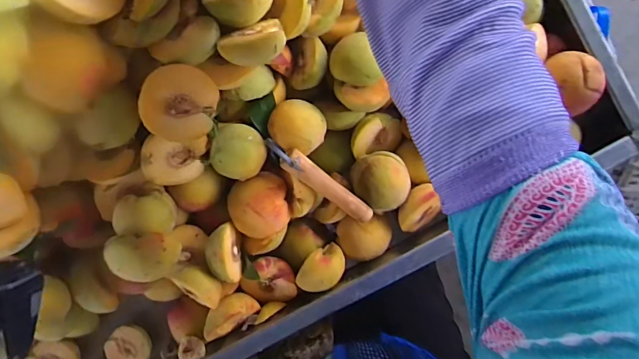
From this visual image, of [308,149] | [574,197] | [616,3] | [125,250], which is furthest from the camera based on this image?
[616,3]

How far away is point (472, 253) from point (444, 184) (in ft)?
0.132

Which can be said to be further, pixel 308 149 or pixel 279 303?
pixel 279 303

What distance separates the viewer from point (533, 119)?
0.644 feet

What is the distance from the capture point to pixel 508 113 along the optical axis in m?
0.196

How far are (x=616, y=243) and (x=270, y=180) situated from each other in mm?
314

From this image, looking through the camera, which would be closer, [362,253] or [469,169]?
[469,169]

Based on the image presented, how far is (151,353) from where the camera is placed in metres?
0.497

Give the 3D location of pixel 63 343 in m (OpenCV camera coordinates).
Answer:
(-0.293, 0.187, 0.470)

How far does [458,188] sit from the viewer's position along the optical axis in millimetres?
214

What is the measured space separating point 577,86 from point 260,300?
1.358 ft

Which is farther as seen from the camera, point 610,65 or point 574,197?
point 610,65

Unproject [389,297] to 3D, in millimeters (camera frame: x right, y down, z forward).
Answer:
(118, 199, 690)

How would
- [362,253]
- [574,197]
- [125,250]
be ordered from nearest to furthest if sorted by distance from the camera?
[574,197], [125,250], [362,253]

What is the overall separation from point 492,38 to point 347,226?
0.290m

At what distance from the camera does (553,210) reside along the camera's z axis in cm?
19.0

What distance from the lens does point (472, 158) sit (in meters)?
0.204

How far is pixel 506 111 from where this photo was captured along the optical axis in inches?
7.75

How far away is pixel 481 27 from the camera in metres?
0.210

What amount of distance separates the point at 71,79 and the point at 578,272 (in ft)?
1.162

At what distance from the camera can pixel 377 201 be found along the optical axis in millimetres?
444

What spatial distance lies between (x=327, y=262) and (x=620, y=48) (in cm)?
100.3

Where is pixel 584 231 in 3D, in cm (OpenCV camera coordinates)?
(11.9, 2.4, 18.5)
